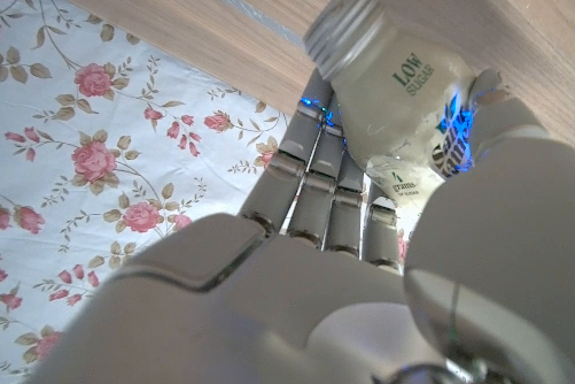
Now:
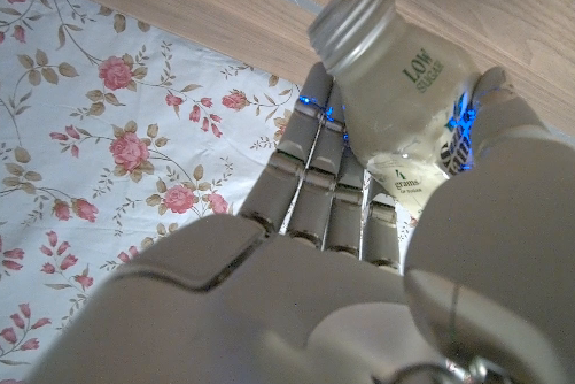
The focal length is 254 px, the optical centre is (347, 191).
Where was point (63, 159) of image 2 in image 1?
[15, 162]
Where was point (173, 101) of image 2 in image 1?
[152, 115]
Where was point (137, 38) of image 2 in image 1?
[123, 49]
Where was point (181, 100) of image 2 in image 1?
[161, 115]
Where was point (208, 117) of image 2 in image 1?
[187, 135]
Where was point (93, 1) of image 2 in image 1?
[82, 9]
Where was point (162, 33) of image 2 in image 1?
[151, 48]
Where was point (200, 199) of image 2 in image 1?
[165, 219]
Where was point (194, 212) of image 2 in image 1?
[156, 232]
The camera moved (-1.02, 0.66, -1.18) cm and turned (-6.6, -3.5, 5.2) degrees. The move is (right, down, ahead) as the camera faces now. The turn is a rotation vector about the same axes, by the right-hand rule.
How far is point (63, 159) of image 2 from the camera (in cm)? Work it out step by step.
Match in image 1: (15, 162)
Lens distortion: small
With the camera's turn undone = (15, 162) rotated by (6.6, 3.5, -5.2) degrees = (48, 163)
Parallax in x = 48 − 63 = -15 px
Pixels from centre = 48 − 347 = -299 px
Depth = (focal length × move right − pixels from centre × move ahead) ÷ parallax = (254 × (-1.02) − (-299) × (-1.18)) ÷ (-15) = (-259.08 − 352.82) ÷ (-15) = -611.9 ÷ (-15) = 40.8 cm
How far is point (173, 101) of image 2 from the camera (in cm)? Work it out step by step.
Match in image 1: (152, 115)
Lens distortion: small, but non-square pixels can throw off triangulation
Estimated depth ≈ 44.4 cm
